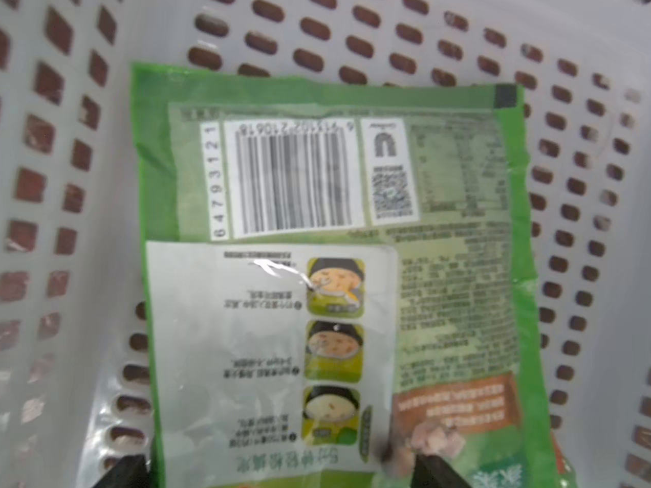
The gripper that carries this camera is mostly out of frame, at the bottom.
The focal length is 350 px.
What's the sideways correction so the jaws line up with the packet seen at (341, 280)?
0.7 inches to the right, more or less.
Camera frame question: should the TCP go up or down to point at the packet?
Direction: up.
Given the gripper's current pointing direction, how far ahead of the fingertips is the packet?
Something like 1.0 inches.
